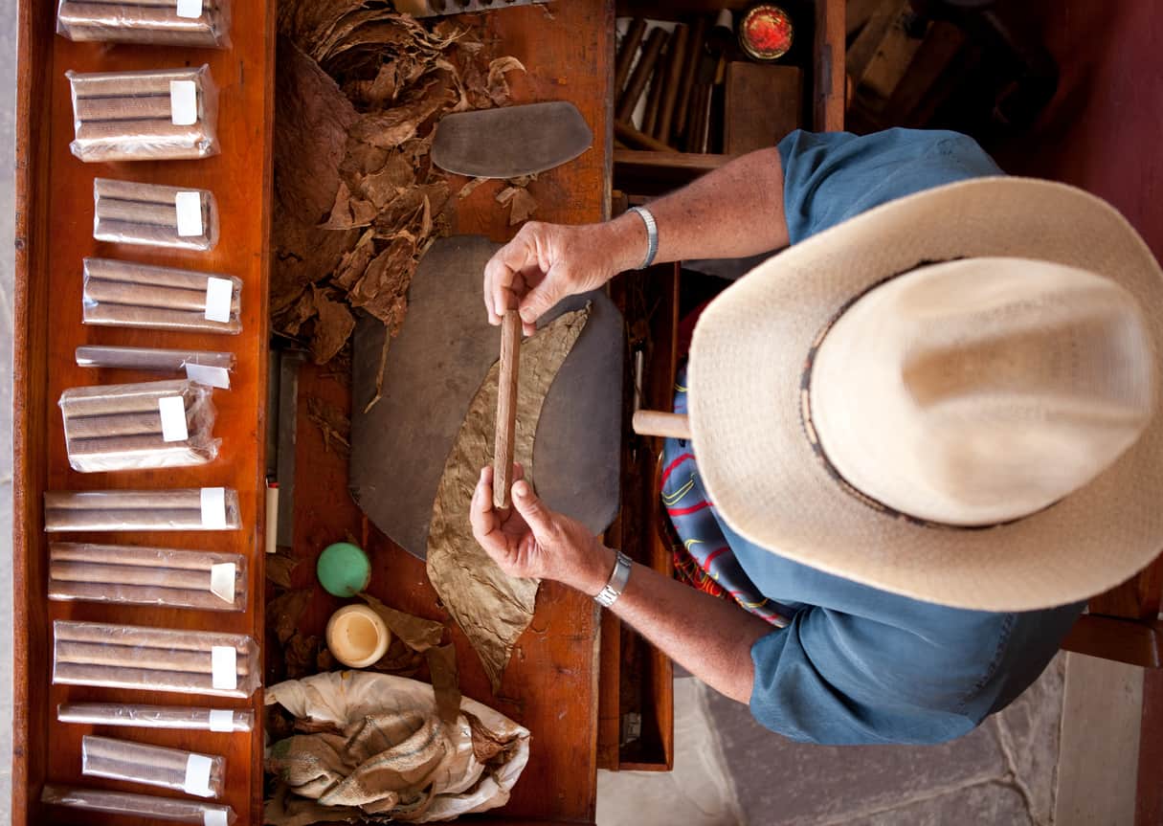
In three-dimensional space, how far apart are the shirt sleeve near (867, 171) and the rolled cigar near (147, 636)?
A: 33.5 centimetres B: 151.1 centimetres C: 320.8 centimetres D: 71.1 centimetres
Answer:
D
I'm checking: the plastic-wrapped cigar bundle near (155, 659) further than 60 centimetres from the camera?
A: No B: Yes
Answer:
B
Can you see whether the hat crown near (982, 388) or the cigar near (145, 595) is farther from the camera?
A: the cigar B: the hat crown
Answer:
A
